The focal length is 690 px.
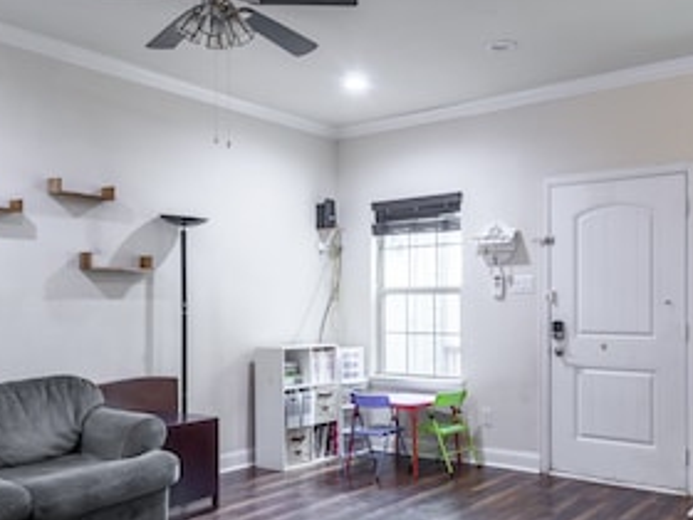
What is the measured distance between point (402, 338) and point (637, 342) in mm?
1985

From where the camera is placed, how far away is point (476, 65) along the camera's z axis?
14.8 ft

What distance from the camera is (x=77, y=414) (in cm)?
393

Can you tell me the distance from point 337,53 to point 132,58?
1.31m

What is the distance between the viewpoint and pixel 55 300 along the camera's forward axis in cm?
422

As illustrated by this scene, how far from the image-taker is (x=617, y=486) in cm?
437

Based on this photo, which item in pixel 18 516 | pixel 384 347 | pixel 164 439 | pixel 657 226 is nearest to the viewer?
pixel 18 516

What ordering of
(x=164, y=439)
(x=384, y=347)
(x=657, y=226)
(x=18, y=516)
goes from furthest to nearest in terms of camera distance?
(x=384, y=347) > (x=657, y=226) > (x=164, y=439) > (x=18, y=516)

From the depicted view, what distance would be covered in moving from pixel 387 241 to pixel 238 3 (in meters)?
2.87

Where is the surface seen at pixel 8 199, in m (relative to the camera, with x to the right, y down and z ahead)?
(-1.88, -0.33, 4.08)

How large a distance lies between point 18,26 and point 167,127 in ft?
3.50

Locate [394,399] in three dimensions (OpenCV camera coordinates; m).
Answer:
(0.37, 1.03, 4.97)

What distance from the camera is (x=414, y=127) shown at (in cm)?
567

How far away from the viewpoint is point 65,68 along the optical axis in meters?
4.38

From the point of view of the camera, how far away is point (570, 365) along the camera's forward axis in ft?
15.4

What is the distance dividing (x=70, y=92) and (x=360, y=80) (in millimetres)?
1828

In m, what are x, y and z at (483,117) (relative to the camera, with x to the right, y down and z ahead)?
(1.07, -1.07, 5.27)

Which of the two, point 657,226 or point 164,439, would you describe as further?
point 657,226

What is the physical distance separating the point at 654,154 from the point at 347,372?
9.22 feet

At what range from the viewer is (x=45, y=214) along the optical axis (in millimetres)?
4229

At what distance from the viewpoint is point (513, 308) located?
5.01 m

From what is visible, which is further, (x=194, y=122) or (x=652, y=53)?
(x=194, y=122)
